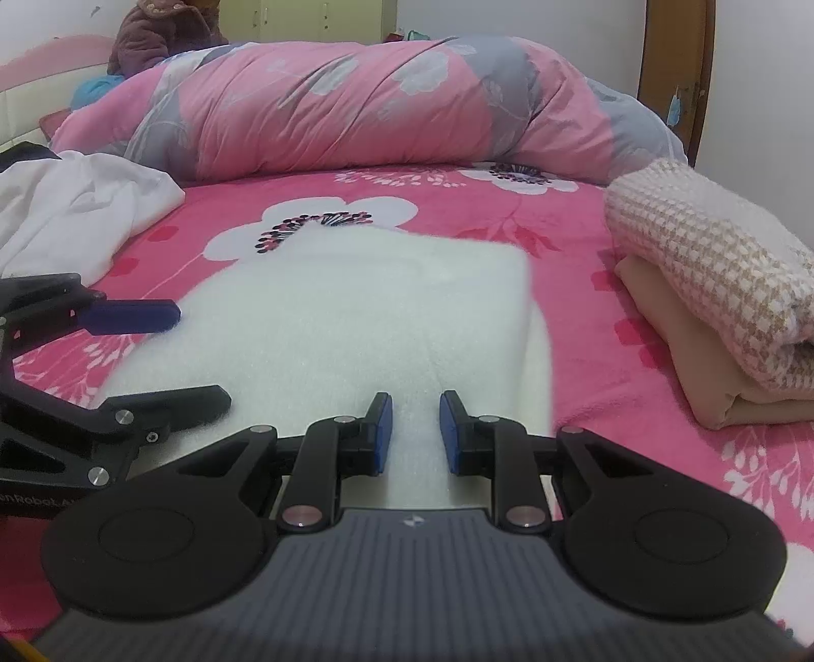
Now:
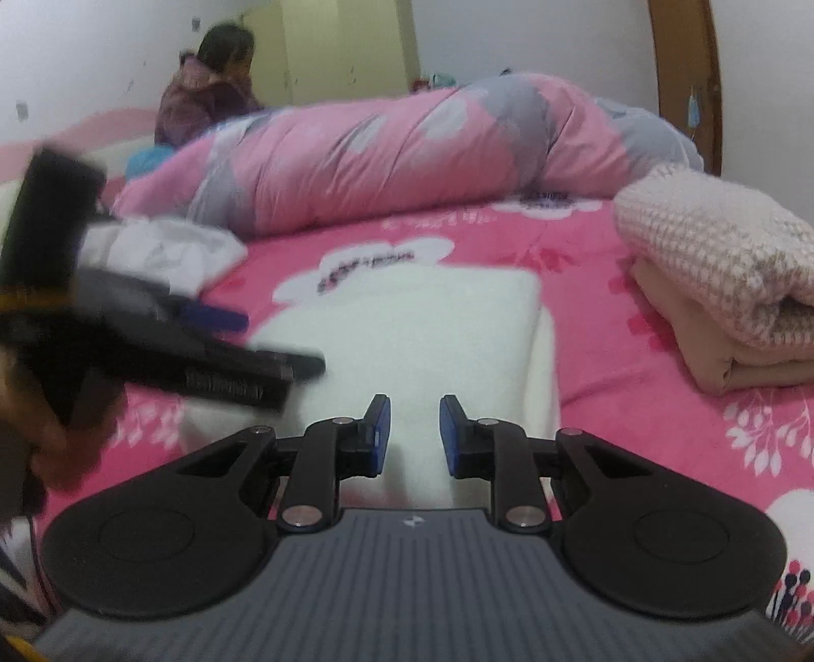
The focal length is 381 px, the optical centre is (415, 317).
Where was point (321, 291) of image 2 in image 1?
[261, 246]
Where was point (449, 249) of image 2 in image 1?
[412, 213]
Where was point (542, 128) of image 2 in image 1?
[527, 98]
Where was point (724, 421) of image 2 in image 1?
[722, 462]
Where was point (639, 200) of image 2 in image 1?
[645, 193]
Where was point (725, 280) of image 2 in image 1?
[760, 313]
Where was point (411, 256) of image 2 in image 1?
[367, 216]
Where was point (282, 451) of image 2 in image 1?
on the gripper
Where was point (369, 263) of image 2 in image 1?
[319, 218]
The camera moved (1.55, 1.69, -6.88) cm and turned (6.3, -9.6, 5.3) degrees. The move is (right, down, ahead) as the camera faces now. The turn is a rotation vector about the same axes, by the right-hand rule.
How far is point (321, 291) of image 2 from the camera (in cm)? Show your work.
Same point in image 1: (261, 246)
Lens distortion: too large to triangulate
Estimated depth ≈ 48.8 cm
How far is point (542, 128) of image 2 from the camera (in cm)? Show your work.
Same point in image 1: (527, 98)
Lens distortion: too large to triangulate
Estimated depth ≈ 67.3 cm
